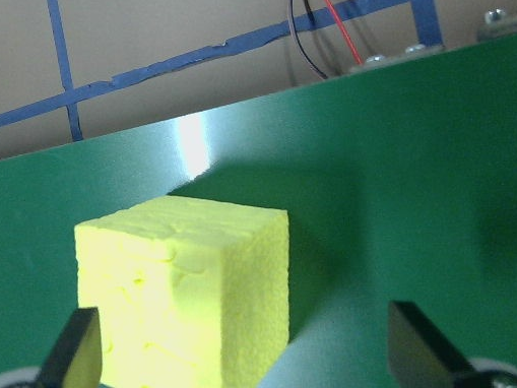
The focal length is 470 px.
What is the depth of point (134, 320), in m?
0.165
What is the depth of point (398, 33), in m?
0.231
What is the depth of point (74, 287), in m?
0.256
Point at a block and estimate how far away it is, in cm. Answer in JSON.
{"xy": [184, 296], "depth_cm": 15.4}
